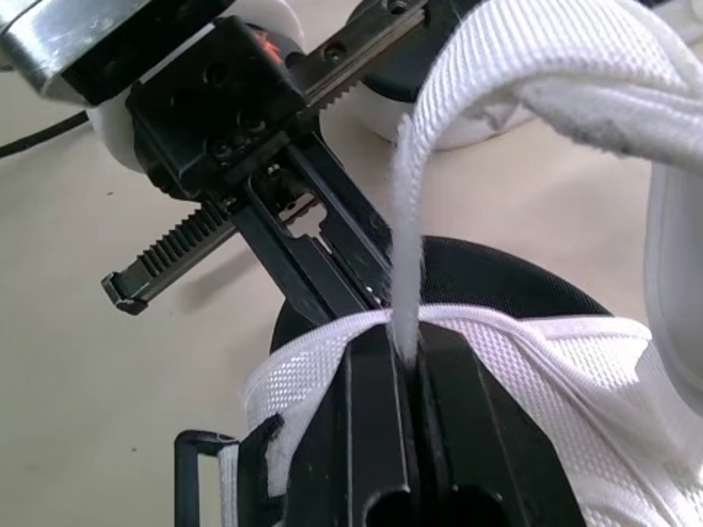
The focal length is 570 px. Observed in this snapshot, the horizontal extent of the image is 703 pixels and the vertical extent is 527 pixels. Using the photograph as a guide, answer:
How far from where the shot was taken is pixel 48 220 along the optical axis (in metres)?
0.25

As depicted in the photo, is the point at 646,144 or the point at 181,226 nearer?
the point at 646,144

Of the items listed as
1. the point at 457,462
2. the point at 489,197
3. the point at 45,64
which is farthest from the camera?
the point at 489,197

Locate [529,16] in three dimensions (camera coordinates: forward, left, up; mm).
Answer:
(67, -21, 28)

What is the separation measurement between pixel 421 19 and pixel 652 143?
91 millimetres

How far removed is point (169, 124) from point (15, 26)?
4.9 cm

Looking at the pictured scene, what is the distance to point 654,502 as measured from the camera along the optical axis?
9.1 centimetres

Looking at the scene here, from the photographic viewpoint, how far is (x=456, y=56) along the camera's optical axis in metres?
0.07

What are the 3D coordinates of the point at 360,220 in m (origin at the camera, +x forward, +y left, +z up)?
(0.138, -0.002, 0.010)

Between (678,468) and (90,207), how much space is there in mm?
234

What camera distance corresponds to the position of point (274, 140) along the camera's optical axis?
13.9cm

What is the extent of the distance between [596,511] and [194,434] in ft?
0.25

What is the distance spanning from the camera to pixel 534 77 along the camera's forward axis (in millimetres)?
63

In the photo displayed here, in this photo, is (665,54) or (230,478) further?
(230,478)

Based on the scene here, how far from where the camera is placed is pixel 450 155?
0.682 ft

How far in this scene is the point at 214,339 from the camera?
190 millimetres

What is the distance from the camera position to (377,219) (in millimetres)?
139
